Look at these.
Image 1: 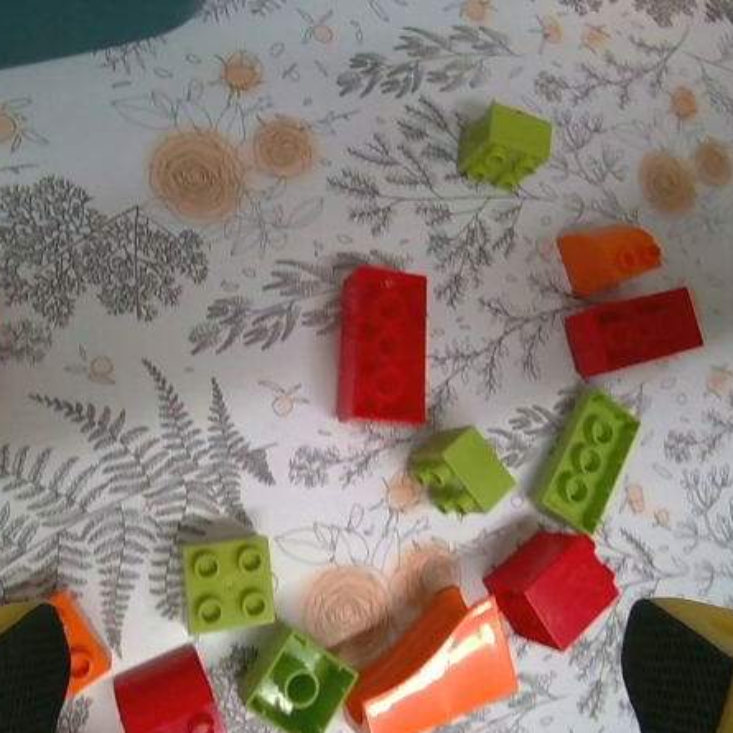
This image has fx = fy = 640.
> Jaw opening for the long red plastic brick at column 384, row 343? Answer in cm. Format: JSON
{"result_cm": 3.7}
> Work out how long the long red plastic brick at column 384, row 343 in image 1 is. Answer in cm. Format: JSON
{"result_cm": 6.4}
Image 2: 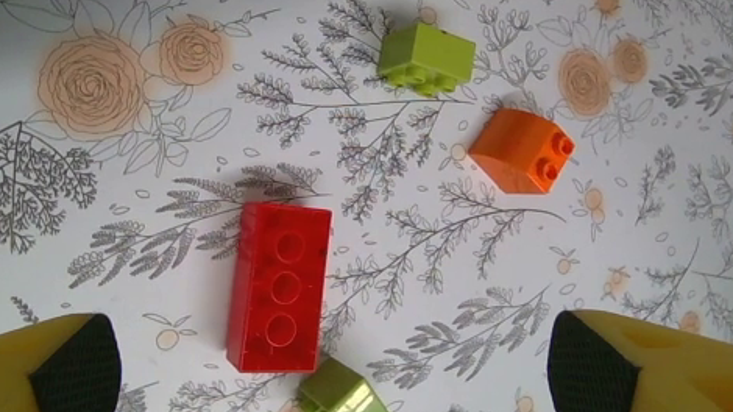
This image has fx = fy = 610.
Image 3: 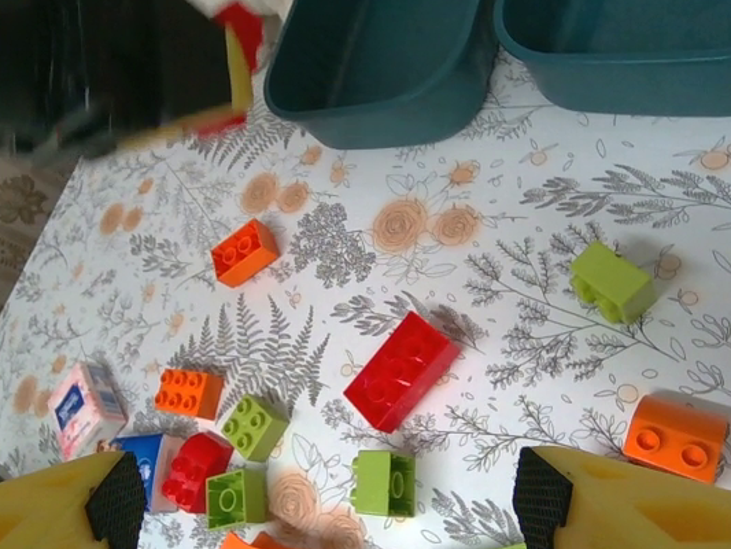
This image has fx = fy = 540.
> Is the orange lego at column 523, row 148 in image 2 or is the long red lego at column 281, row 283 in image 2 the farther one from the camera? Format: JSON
{"result": "orange lego"}
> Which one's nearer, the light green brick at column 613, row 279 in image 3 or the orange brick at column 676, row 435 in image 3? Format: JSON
{"result": "orange brick"}
